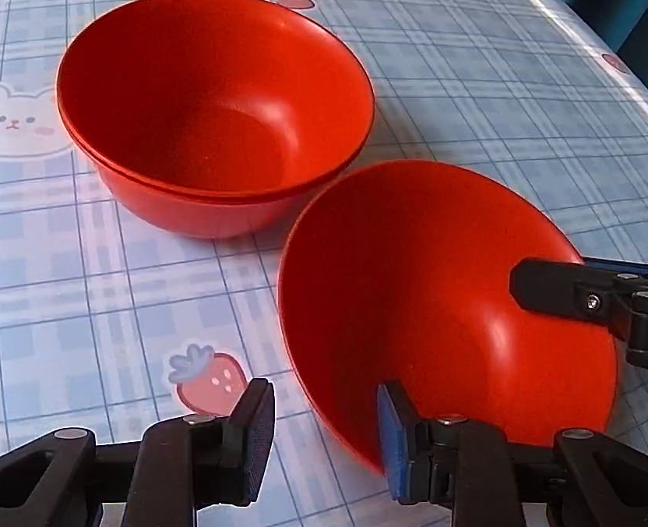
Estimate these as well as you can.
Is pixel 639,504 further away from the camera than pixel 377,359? No
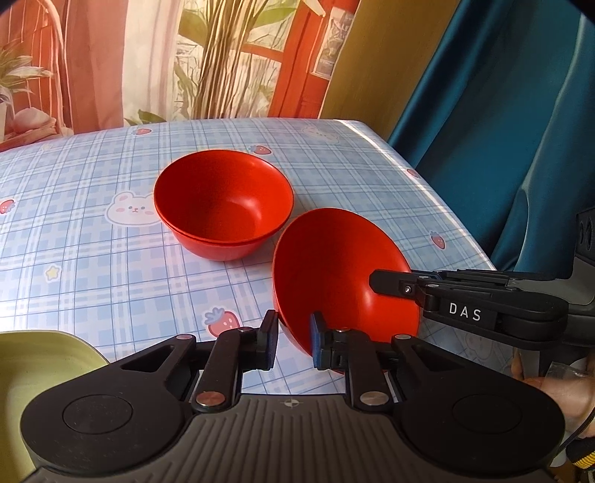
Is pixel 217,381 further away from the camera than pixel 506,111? No
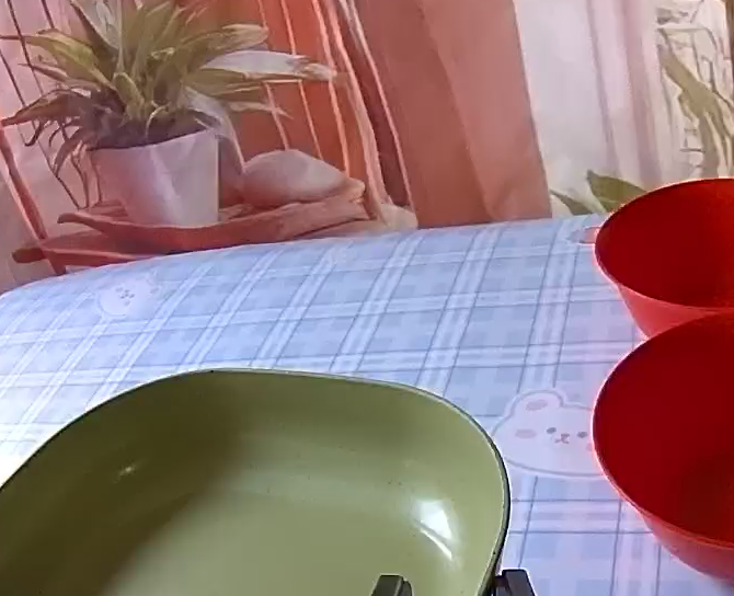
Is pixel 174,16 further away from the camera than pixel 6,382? Yes
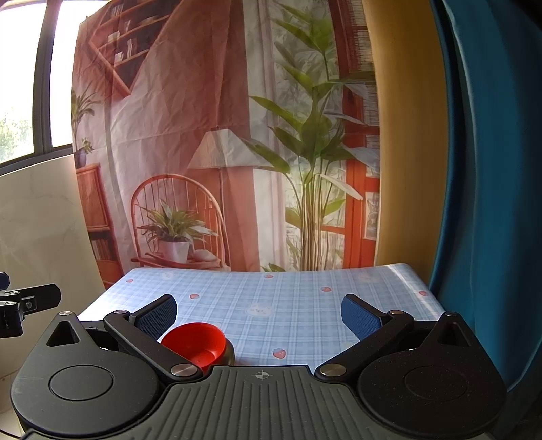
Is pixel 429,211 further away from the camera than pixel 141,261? No
